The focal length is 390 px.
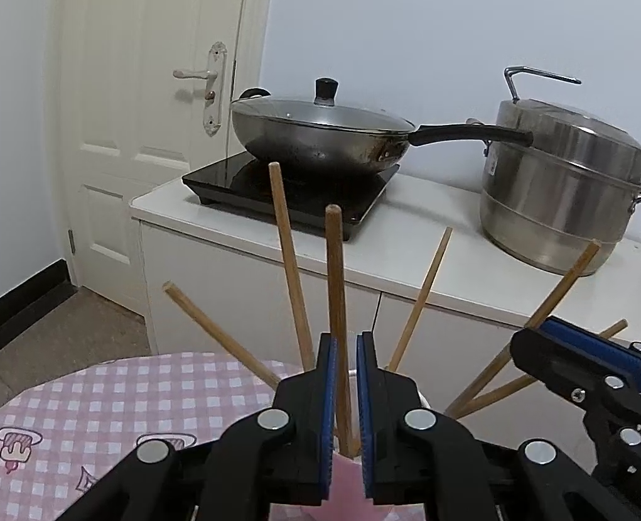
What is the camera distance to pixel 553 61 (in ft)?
2.11

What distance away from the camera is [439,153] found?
2.727 ft

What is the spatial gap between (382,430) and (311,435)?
0.050 feet

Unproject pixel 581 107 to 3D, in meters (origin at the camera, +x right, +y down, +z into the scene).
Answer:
(0.565, -0.331, 0.661)

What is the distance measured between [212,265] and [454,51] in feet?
2.15

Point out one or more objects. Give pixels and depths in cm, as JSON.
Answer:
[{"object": "door", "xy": [167, 80], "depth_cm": 96.8}, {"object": "pink checked tablecloth", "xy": [48, 463], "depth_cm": 23.7}, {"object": "pink cup", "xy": [346, 507], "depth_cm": 21.9}, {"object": "white counter", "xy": [469, 262], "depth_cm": 51.3}, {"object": "induction hob", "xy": [240, 183], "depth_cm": 55.2}, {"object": "steel steamer pot", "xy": [563, 193], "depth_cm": 45.8}]

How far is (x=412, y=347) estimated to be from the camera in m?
0.48

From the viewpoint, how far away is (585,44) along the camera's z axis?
597mm

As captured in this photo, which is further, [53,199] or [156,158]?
[53,199]

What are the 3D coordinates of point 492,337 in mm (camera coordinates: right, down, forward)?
(207, 95, 433)

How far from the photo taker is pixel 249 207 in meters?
0.54

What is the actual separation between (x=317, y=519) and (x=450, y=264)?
1.200ft

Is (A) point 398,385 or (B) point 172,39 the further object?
(B) point 172,39

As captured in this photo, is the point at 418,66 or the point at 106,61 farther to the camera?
the point at 106,61

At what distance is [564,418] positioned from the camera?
1.455 feet

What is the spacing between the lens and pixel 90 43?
3.290 ft

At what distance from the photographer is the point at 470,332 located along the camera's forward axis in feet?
1.45

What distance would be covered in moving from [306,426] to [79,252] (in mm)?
1711
